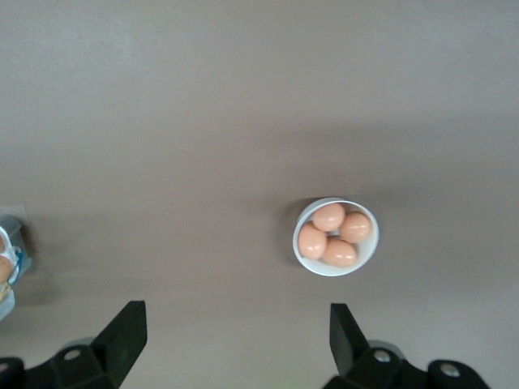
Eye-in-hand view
What is the 3D position of the egg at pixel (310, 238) relative to the camera, given as x, y, z in cm with axes x right, y down, z forward?
(6.9, 6.0, 43.7)
